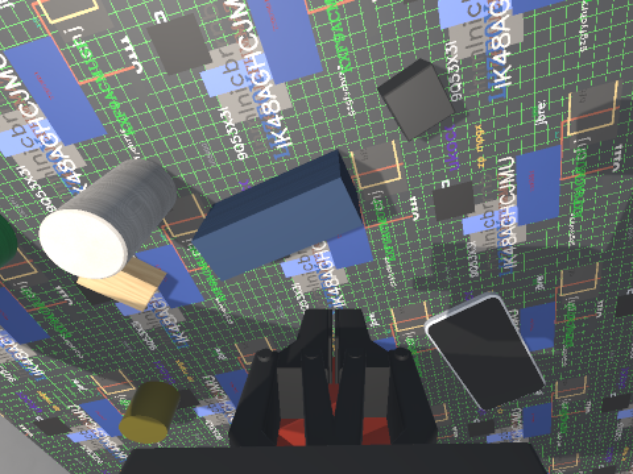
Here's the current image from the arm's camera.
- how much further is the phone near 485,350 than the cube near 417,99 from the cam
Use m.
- 0.140 m
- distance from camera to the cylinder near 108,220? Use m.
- 0.212 m
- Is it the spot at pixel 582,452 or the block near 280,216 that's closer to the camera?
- The block near 280,216
